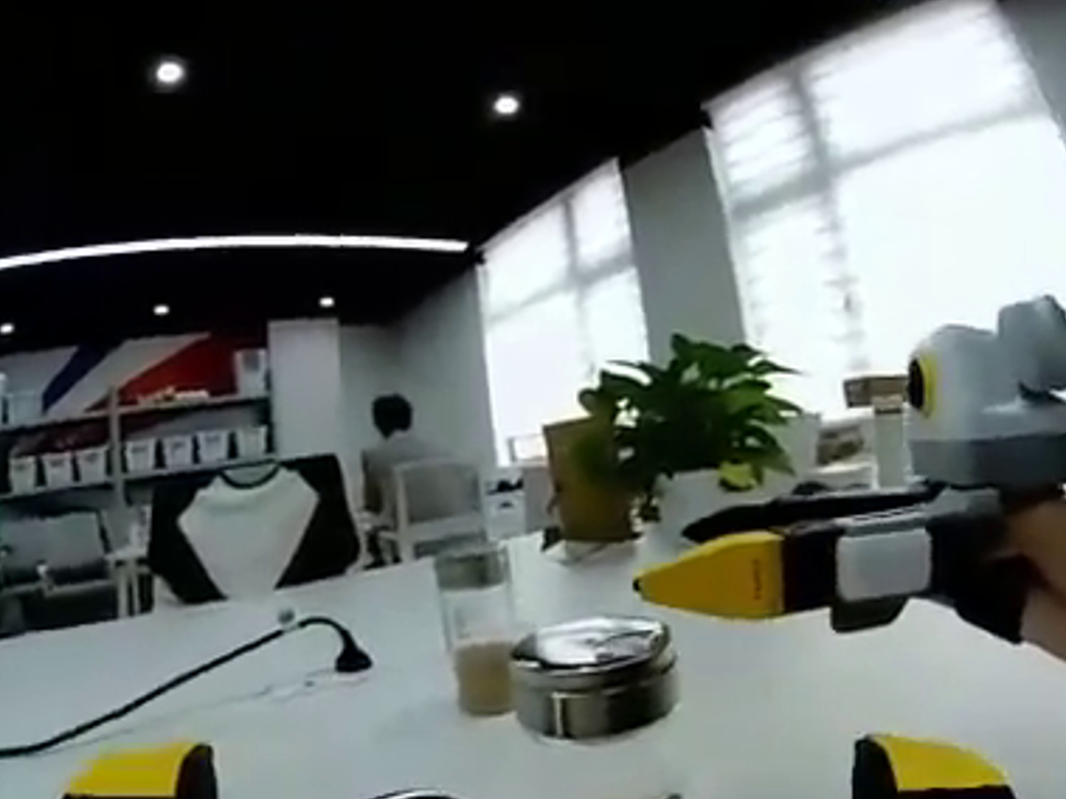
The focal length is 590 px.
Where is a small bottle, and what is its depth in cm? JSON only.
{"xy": [479, 620], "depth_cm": 41.2}
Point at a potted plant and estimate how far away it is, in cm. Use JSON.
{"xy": [684, 440], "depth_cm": 97.1}
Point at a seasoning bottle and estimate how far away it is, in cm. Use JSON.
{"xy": [597, 676], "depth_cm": 16.1}
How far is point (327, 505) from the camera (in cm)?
118.3
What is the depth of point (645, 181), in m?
2.932
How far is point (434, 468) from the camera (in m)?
2.707
